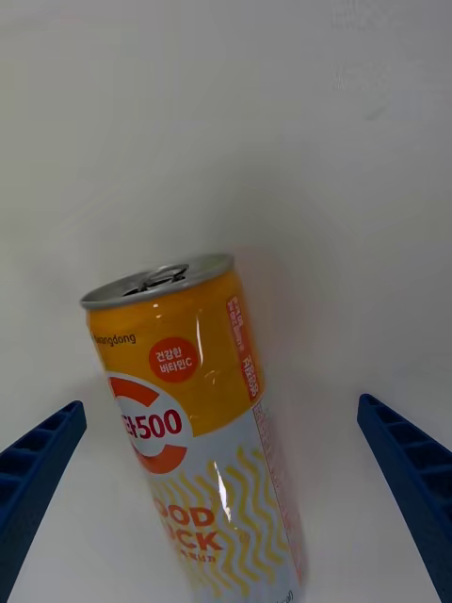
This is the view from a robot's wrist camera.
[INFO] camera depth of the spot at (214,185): 136 millimetres
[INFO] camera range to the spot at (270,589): 128 millimetres
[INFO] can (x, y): (202,433)
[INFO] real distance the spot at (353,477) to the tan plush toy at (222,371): not in view
